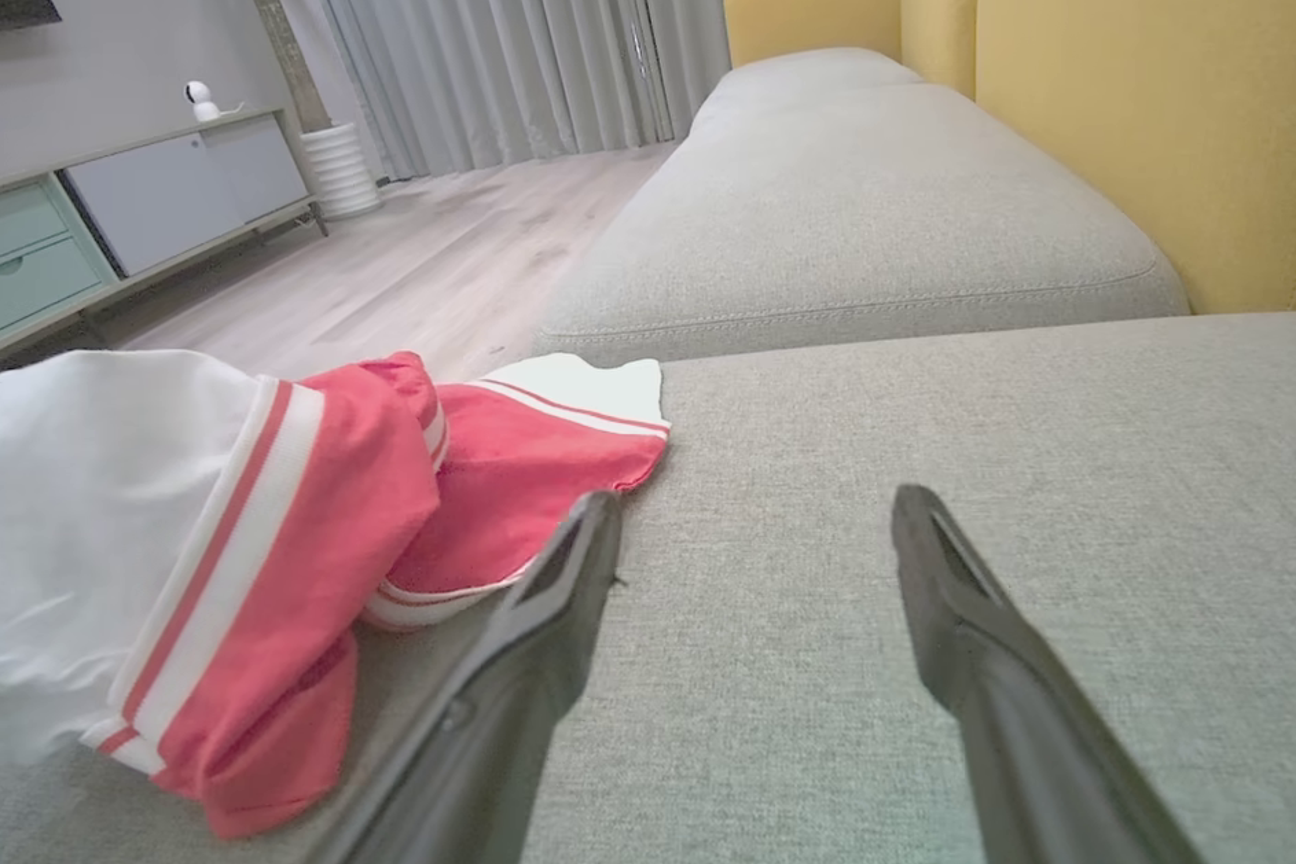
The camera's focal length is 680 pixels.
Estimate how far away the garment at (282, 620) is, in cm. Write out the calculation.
Physical size ~ 11.8 cm
Edge pixels: (282, 823), (284, 380)
Size in the image = sqrt((284 - 282)**2 + (823 - 380)**2) = 443 px
Distance from the camera = focal length * physical size / size in the image = 680 * 11.8 / 443 = 18.1 cm
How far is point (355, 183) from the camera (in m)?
2.905
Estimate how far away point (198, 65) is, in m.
2.457
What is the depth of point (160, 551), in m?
0.167
